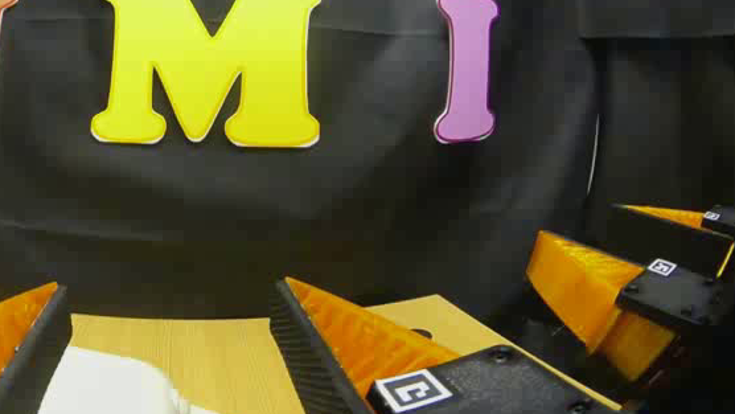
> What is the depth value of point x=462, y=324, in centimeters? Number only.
79
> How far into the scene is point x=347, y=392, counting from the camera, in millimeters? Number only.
90
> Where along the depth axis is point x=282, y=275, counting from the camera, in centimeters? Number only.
72
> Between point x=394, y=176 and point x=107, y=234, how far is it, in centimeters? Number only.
49
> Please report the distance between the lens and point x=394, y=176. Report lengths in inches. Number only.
30
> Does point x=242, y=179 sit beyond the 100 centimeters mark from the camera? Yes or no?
no
